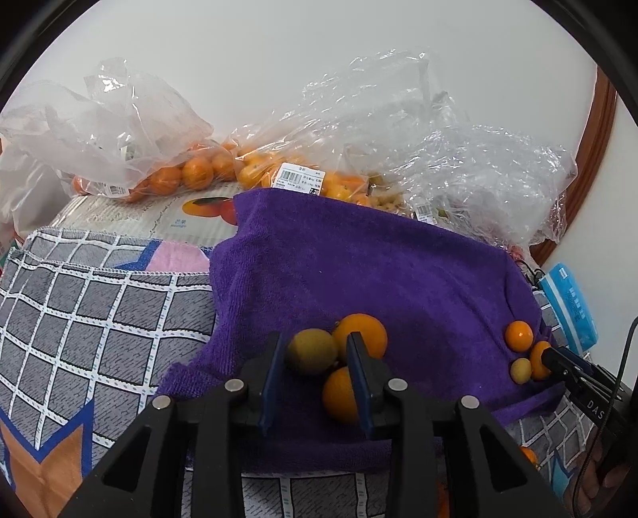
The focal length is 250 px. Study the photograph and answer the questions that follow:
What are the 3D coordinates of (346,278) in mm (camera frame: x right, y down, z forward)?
(26, 1, 202)

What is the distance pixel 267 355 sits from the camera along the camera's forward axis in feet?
0.304

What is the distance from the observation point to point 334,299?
183mm

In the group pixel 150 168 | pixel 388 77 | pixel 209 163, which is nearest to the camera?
pixel 150 168

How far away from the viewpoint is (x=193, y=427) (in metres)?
0.060

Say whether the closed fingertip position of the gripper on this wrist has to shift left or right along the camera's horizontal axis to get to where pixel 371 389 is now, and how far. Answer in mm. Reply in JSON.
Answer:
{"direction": "right", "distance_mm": 18}

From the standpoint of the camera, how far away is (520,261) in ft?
0.991

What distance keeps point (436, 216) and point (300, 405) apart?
262mm

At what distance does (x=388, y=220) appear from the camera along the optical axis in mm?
234

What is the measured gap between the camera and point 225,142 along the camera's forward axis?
0.280m

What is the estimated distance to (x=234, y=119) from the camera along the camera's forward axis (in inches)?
11.02

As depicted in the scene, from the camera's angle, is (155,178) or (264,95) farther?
(264,95)

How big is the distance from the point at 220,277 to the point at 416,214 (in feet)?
0.750

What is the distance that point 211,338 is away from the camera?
0.110 metres

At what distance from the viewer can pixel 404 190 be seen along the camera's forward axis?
267 millimetres

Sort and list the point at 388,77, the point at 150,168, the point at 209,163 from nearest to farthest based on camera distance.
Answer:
the point at 150,168, the point at 388,77, the point at 209,163

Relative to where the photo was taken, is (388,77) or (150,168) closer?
(150,168)

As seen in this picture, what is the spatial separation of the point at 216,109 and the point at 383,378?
0.368m

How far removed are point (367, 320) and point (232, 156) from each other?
0.841 feet

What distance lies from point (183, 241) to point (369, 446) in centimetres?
20.4

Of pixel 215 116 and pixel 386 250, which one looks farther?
pixel 215 116

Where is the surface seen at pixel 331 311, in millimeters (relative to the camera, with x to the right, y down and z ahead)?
(12, 24, 174)

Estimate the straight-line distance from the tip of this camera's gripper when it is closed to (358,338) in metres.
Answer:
0.031

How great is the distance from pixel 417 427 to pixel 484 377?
16.8 centimetres

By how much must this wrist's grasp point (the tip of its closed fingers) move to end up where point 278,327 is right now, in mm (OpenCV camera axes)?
(-21, -5, 10)

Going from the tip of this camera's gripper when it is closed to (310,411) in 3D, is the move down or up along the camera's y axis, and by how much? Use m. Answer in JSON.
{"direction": "down", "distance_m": 0.038}

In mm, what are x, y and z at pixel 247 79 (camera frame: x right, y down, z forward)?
(-92, -267, 242)
